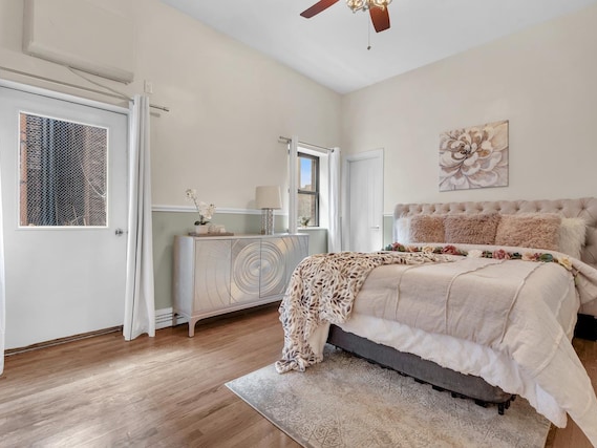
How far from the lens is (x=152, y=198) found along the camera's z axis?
3.01 m

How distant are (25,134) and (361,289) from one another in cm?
278

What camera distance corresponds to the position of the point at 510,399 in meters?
1.69

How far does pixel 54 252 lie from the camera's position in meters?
2.59

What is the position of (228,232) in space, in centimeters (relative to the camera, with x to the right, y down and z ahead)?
(-72, 9, 326)

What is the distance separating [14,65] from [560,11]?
4.79 metres

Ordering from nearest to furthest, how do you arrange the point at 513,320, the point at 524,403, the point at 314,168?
1. the point at 513,320
2. the point at 524,403
3. the point at 314,168

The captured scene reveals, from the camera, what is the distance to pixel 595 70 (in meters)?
2.99

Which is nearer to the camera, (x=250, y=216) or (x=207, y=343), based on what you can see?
(x=207, y=343)

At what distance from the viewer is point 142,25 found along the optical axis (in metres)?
2.91

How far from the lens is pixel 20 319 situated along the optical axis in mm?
2447

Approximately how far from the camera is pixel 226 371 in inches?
84.5

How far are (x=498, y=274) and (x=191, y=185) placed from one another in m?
2.78

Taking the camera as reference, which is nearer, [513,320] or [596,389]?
[513,320]

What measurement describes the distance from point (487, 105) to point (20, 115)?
4501 millimetres

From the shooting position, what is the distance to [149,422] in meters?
1.61

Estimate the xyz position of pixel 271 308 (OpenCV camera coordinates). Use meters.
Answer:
(-0.32, 1.00, 3.75)

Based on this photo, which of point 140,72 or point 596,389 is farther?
point 140,72

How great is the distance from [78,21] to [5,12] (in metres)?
0.44

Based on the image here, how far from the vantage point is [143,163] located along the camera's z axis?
2798 millimetres

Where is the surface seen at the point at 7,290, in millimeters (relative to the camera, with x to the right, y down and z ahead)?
(-2183, 497, 2397)

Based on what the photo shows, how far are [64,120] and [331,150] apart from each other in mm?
3261

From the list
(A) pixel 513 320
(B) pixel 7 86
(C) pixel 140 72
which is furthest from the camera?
(C) pixel 140 72
